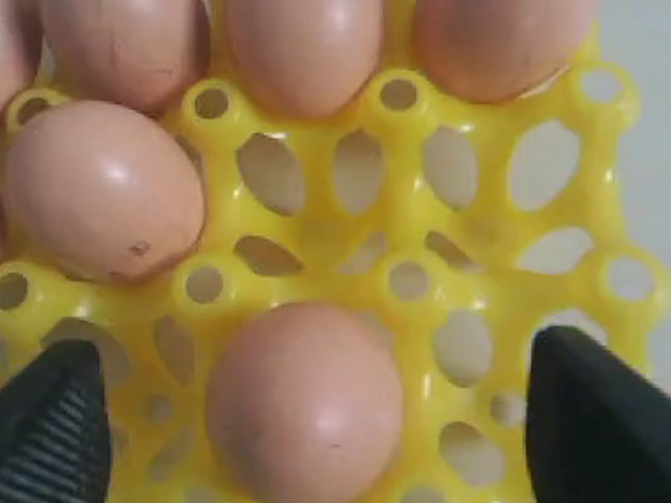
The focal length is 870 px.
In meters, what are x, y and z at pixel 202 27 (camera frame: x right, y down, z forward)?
(-0.035, -0.059, 0.227)

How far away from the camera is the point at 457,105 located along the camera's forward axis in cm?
22.8

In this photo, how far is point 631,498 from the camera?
0.091 meters

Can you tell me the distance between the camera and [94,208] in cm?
19.8

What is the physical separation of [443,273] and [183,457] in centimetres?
7.3

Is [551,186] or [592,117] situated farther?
[551,186]

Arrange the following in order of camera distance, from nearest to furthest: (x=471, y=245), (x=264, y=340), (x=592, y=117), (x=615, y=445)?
1. (x=615, y=445)
2. (x=264, y=340)
3. (x=592, y=117)
4. (x=471, y=245)

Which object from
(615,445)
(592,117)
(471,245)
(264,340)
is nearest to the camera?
(615,445)

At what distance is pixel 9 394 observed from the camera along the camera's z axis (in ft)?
0.329

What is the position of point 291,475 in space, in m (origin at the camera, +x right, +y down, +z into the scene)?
(-0.009, 0.044, 0.179)

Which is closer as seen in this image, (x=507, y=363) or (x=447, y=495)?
(x=447, y=495)

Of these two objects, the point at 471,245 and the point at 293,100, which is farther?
the point at 471,245

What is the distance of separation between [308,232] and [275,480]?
8.2 centimetres

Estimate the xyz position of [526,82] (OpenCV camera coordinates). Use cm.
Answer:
(4.8, -4.2, 21.7)

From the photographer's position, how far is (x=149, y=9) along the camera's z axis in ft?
0.691

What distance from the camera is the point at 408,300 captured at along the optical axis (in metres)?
0.202

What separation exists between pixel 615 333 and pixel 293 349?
76mm

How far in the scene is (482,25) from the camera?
204mm

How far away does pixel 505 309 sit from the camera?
0.713ft

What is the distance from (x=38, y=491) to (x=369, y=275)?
4.72 inches

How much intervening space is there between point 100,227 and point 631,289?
12.2cm

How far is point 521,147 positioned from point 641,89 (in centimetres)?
4.3

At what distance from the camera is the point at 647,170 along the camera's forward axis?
10.07 inches
